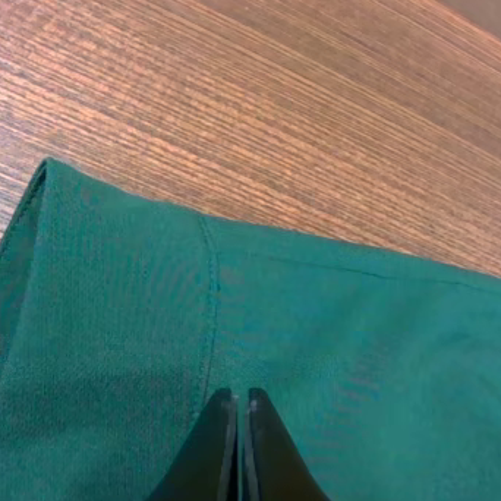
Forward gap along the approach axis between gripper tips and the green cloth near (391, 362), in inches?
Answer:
1.8in.
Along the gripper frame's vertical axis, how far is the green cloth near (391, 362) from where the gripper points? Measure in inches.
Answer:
1.0in down.
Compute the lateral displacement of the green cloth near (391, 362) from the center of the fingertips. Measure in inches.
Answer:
1.8in right.
